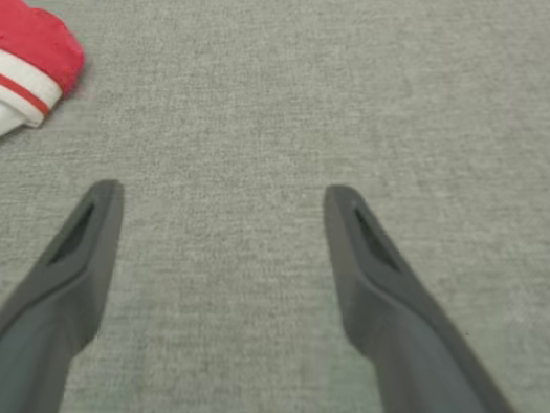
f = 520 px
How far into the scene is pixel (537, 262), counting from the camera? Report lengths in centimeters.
~12.7 cm
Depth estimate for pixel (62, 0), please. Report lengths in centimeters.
~22.9 cm
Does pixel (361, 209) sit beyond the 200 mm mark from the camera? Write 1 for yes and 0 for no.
0
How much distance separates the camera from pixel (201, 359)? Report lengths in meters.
~0.117 m
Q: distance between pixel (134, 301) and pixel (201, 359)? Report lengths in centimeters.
~2.3 cm
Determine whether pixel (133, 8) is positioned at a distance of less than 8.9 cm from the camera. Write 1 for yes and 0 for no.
0
